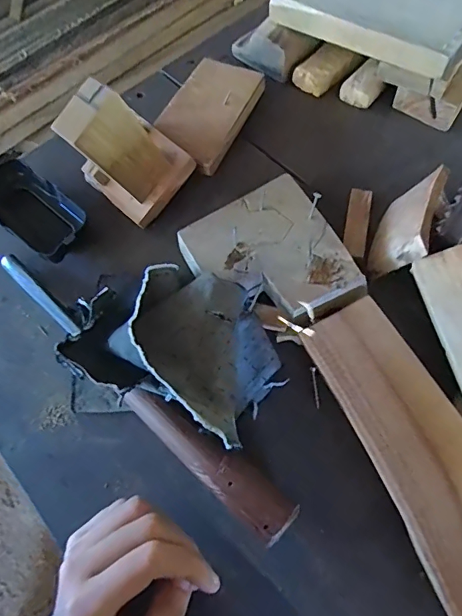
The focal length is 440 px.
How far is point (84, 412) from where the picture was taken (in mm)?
315

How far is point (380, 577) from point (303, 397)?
0.385ft

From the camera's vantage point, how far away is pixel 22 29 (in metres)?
1.06

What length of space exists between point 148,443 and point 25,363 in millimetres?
117

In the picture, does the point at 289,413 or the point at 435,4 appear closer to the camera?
the point at 289,413

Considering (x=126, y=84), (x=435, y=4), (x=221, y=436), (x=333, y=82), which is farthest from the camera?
(x=126, y=84)

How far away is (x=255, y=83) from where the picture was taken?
0.42 metres

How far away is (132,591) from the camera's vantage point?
0.21 meters

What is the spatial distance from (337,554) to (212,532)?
0.263 ft

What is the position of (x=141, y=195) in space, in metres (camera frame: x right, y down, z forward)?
(-0.073, -0.092, 0.360)

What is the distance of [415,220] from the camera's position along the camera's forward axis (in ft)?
1.02

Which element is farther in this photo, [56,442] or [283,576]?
[56,442]

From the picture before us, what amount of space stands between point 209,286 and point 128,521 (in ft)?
0.50

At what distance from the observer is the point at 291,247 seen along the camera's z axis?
0.33 meters

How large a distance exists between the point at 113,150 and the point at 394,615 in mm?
345

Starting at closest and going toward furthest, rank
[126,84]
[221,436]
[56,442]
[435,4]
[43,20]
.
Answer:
1. [221,436]
2. [56,442]
3. [435,4]
4. [43,20]
5. [126,84]

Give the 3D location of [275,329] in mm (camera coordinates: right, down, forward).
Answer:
(33, 16, 324)

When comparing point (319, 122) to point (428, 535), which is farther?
point (319, 122)

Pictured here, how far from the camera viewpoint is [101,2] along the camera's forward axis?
110.7 centimetres

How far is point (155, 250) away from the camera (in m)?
0.38

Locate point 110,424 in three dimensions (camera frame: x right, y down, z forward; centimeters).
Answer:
(-8.6, 8.3, 31.4)

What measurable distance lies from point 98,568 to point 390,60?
0.42m

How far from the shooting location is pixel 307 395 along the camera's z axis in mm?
311
